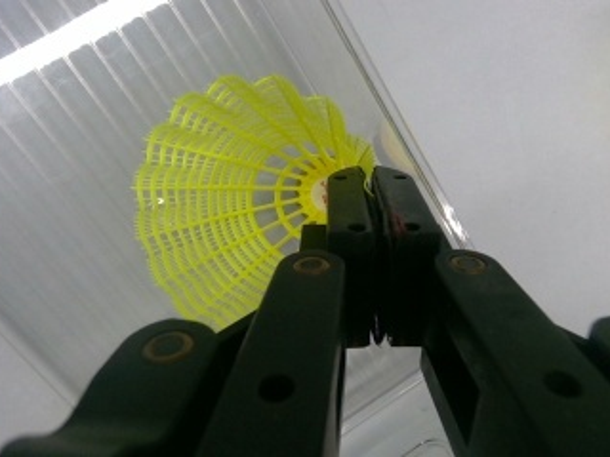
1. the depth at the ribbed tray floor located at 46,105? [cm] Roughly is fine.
15cm
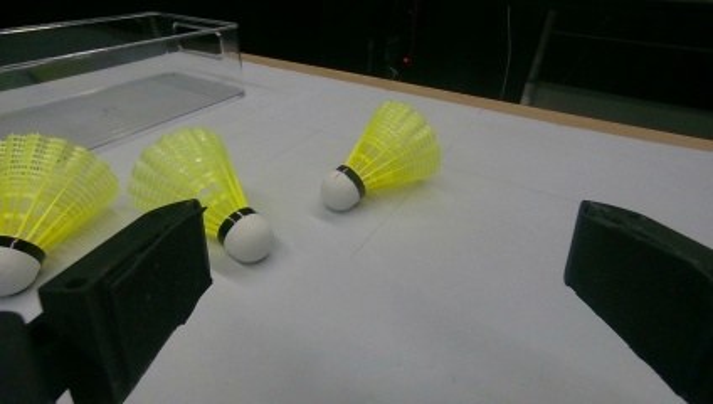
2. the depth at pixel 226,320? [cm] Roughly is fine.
17cm
